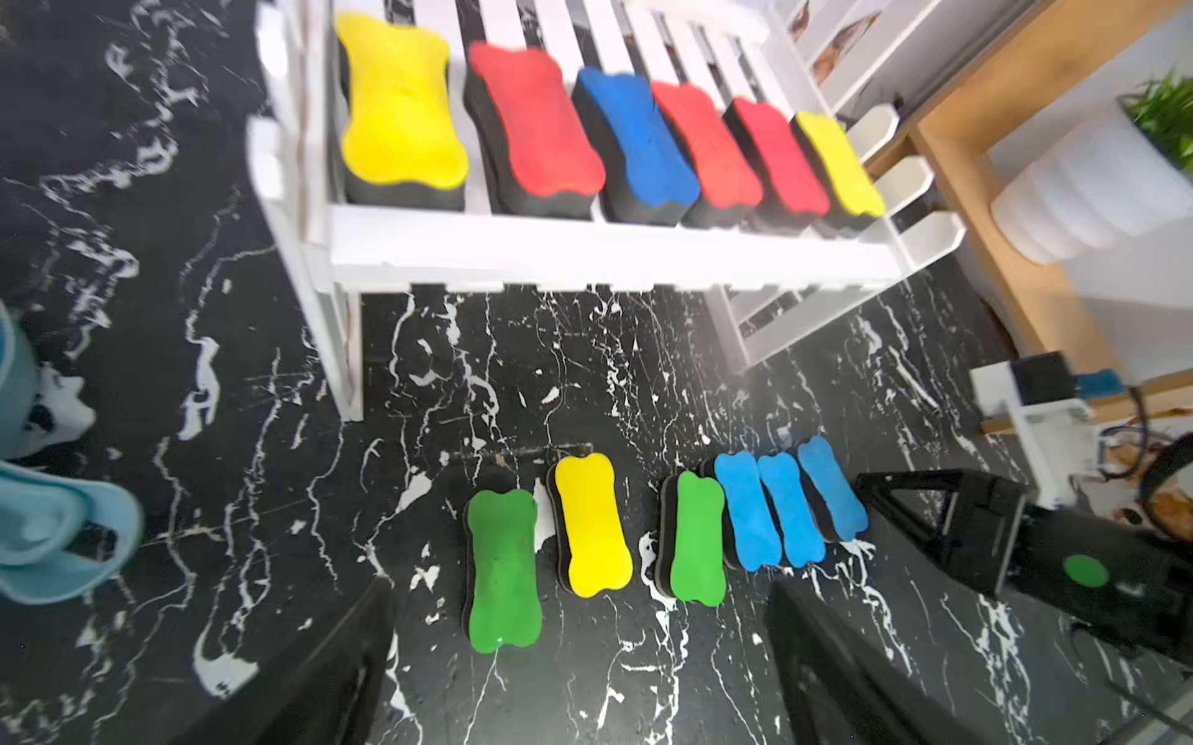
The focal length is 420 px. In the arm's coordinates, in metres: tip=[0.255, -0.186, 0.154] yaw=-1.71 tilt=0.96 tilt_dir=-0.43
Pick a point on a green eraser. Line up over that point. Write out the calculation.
Green eraser: at (503, 611)
Going straight down, the gripper lands at: (484, 584)
Gap right in the image ≈ 0.010 m
Gap up in the image ≈ -0.012 m
Image right, in the arm's axes = (cos(yaw), sin(yaw)) = (cos(-1.71), sin(-1.71)) = (-0.139, -0.990)
Image up, in the arm's axes = (-sin(yaw), cos(yaw)) = (0.990, -0.139)
Move = gap right · image right + gap up · image up = 0.010 · (-0.139, -0.990) + (-0.012) · (0.990, -0.139) = (-0.013, -0.008) m
Target = tip + move = (0.255, -0.186) + (-0.013, -0.008) = (0.242, -0.194) m
Length of the move = √((-0.013)² + (-0.008)²) = 0.015 m
Lined up to begin with (within 0.02 m)? 0.015 < 0.02, so yes
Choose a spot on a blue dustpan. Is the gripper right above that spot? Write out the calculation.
Blue dustpan: at (101, 516)
Going straight down, the gripper lands at: (484, 584)
Gap right in the image ≈ -0.150 m
Gap up in the image ≈ 0.024 m
Image right, in the arm's axes = (cos(yaw), sin(yaw)) = (cos(-1.71), sin(-1.71)) = (-0.139, -0.990)
Image up, in the arm's axes = (-sin(yaw), cos(yaw)) = (0.990, -0.139)
Move = gap right · image right + gap up · image up = -0.150 · (-0.139, -0.990) + 0.024 · (0.990, -0.139) = (0.045, 0.145) m
Target = tip + move = (0.255, -0.186) + (0.045, 0.145) = (0.300, -0.041) m
Length of the move = √(0.045² + 0.145²) = 0.152 m
Lined up (within 0.02 m)? 0.152 ≥ 0.02, so no
